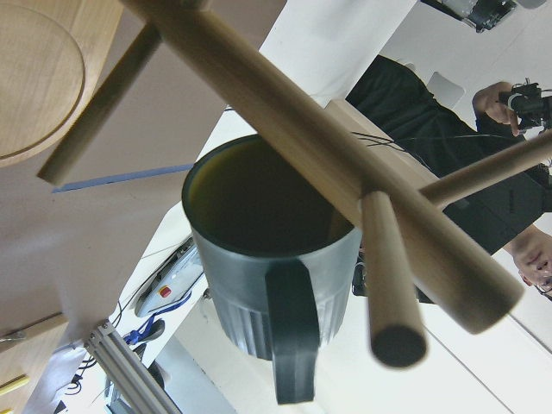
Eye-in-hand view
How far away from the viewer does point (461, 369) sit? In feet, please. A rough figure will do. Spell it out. eight feet
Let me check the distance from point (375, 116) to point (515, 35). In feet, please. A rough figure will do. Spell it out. four feet
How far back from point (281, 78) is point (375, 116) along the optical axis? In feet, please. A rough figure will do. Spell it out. four feet
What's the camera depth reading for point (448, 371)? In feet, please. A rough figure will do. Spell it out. eight feet
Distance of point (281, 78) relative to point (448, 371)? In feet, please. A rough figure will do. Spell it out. nine feet
